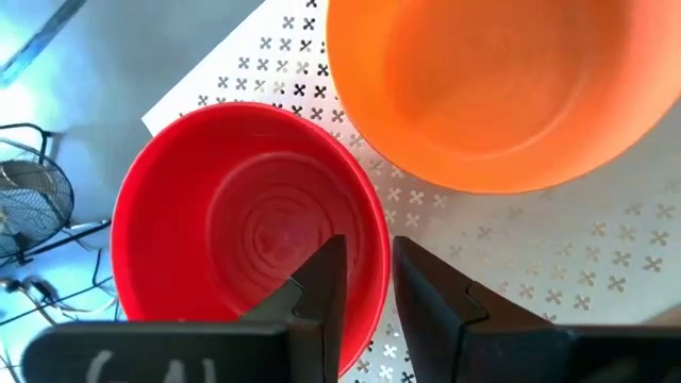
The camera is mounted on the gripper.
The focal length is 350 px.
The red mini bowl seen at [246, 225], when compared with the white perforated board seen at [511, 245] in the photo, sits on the left.
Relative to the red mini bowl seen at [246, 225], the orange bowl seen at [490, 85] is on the right in the image.
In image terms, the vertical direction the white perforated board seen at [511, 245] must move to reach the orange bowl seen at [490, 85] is up.
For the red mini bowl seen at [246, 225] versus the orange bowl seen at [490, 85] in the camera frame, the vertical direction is down.
